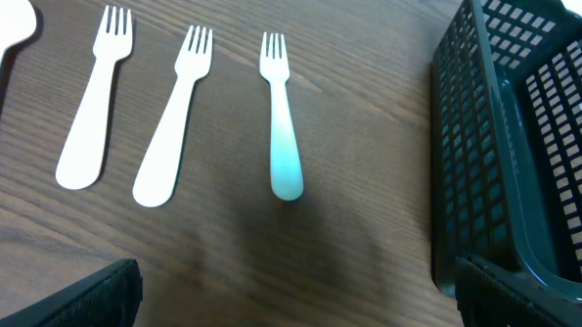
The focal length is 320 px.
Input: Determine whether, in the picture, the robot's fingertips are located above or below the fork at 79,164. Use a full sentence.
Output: The robot's fingertips appear below the fork at 79,164 in the picture.
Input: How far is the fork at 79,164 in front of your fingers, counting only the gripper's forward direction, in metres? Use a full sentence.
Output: Projected onto the approach axis, the distance from the fingertips to the fork at 79,164 comes to 0.099 m.
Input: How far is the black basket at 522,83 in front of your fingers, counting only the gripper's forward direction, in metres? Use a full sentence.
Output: Projected onto the approach axis, the distance from the fingertips to the black basket at 522,83 comes to 0.272 m.
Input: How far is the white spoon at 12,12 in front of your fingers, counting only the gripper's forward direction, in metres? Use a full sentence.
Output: Projected onto the approach axis, the distance from the fingertips to the white spoon at 12,12 comes to 0.188 m.
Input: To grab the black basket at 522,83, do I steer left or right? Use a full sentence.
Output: Compared with the jaws, the black basket at 522,83 is off to the right.
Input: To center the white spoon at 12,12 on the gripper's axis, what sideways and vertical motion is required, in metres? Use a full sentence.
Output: To center the white spoon at 12,12 on the tool axis, the gripper moves 0.218 m to the left and 0.067 m up.
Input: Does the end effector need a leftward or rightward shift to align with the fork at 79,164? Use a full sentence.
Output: To center on the fork at 79,164, the arm must translate left.
